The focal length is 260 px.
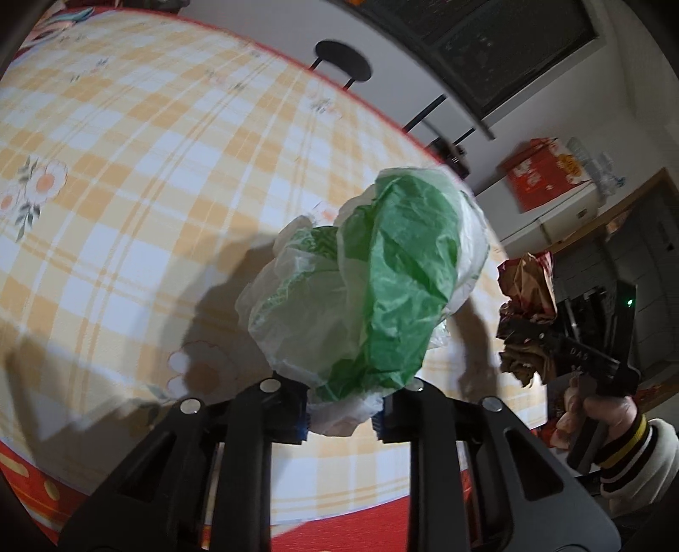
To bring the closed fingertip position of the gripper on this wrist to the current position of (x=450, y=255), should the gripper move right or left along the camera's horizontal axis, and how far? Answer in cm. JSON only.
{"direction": "right", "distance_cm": 3.0}

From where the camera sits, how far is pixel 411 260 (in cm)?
6.4

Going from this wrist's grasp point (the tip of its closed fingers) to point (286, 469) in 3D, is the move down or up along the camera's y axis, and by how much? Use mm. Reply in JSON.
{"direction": "down", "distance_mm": 76}

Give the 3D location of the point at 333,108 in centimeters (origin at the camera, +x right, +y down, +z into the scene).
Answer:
(-1.0, -26.2, 36.1)

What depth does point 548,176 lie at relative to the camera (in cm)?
123.9

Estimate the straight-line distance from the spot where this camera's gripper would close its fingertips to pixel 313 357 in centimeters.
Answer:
5.8

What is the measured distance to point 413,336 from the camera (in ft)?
0.202

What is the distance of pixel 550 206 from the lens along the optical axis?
1.236m

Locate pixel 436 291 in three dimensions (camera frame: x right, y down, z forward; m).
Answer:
(0.024, 0.005, 0.063)

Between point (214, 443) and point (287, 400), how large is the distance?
0.095ft

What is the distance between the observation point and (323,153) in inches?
10.86

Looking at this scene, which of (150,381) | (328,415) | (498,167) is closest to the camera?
(328,415)

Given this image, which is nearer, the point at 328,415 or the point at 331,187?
the point at 328,415

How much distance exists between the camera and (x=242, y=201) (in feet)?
0.590

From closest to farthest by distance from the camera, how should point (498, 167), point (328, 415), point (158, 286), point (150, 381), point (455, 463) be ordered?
point (455, 463) < point (328, 415) < point (150, 381) < point (158, 286) < point (498, 167)

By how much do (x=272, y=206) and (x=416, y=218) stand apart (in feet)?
0.496

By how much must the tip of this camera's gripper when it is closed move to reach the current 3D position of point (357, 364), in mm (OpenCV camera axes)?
(5, -10, -63)

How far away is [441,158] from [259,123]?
3.971 ft

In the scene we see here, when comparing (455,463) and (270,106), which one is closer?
(455,463)

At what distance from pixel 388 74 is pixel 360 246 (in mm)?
1420

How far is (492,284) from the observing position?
0.437m

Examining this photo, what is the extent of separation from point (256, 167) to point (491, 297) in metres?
0.420

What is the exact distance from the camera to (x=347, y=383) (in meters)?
0.070

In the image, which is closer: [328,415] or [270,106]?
[328,415]

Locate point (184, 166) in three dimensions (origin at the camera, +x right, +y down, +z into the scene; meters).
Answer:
(-0.116, -0.079, 0.159)

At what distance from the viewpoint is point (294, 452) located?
12.2 centimetres

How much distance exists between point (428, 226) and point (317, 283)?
0.117 ft
